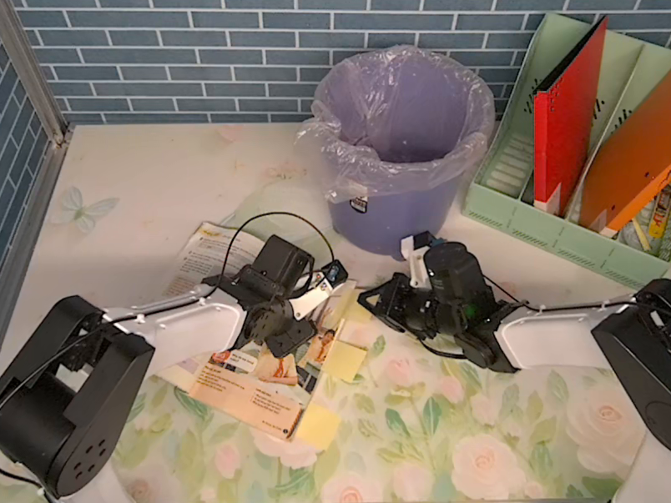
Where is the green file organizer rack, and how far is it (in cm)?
(598, 148), 114.9 cm
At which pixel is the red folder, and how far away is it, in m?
(567, 105), 0.904 m
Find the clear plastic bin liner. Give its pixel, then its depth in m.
(386, 117), 1.023 m
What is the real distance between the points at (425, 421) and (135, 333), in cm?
51.2
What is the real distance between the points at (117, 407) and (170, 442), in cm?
41.8
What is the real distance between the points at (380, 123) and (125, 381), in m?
0.65
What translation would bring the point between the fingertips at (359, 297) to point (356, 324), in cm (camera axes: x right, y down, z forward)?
-0.4, 4.0, -0.3
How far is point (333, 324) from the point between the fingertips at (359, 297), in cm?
6.0
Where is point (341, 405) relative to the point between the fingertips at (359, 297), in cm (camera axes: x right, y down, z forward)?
-2.8, 14.5, -5.5
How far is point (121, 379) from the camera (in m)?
0.47
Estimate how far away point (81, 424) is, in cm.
45.9
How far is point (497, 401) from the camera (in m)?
0.89
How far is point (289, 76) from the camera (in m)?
1.18
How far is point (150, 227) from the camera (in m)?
1.06
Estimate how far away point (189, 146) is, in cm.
120.2
